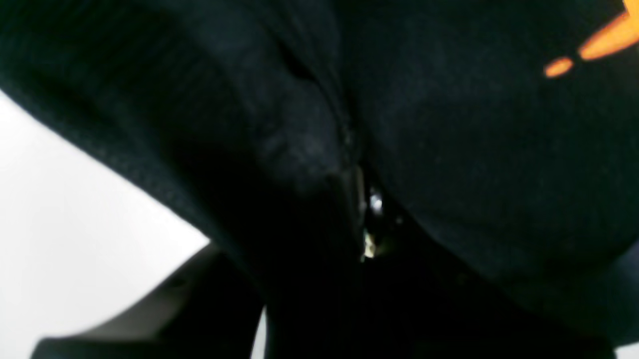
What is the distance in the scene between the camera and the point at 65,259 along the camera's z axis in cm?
15.4

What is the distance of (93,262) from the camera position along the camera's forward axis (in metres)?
0.152

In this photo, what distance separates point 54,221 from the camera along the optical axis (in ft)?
0.482

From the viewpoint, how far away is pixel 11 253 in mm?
159

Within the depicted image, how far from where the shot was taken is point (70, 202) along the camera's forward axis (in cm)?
14.2

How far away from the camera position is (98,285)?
0.515ft

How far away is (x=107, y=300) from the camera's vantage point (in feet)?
0.522

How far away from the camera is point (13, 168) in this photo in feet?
0.455
